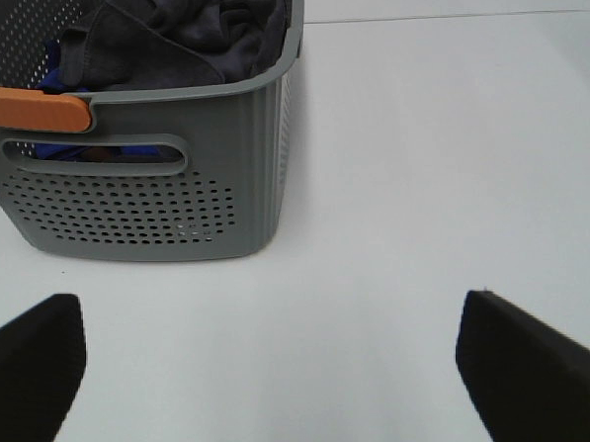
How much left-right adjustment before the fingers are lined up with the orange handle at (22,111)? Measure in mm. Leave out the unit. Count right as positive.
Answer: -142
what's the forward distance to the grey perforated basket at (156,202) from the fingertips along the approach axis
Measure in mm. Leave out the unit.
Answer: 236
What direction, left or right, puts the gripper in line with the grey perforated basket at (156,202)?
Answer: left
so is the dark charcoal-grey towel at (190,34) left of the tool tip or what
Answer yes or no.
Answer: yes
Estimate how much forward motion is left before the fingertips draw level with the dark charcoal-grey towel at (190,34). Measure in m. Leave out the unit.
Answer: 0.430
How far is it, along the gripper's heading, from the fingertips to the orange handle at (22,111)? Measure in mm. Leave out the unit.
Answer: 186
